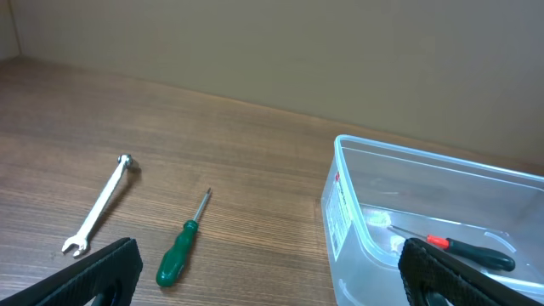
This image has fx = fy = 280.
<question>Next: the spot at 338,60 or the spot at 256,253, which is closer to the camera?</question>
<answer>spot at 256,253</answer>
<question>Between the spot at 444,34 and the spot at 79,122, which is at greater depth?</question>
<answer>spot at 444,34</answer>
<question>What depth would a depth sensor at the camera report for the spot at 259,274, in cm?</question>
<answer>27.0</answer>
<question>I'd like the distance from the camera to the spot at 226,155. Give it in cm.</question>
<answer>42.7</answer>
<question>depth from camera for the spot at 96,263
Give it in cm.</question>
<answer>7.3</answer>
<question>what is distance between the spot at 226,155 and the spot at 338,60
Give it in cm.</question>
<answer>30.9</answer>
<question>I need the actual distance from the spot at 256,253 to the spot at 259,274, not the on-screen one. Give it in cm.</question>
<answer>2.5</answer>
